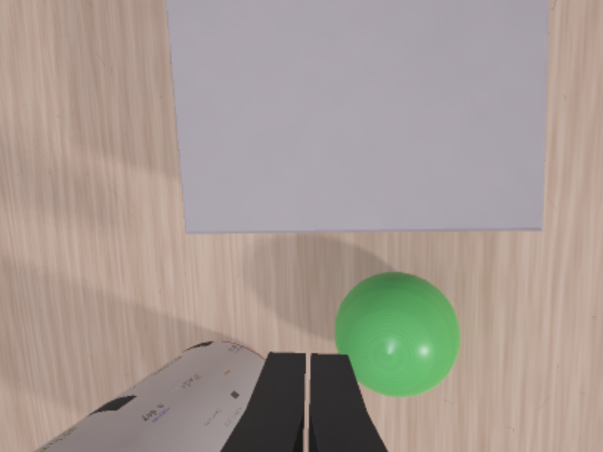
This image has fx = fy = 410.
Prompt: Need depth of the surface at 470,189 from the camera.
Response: 0.088 meters.

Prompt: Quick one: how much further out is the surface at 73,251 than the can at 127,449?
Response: 0.107 meters.

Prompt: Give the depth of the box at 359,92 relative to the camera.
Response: About 0.093 meters.

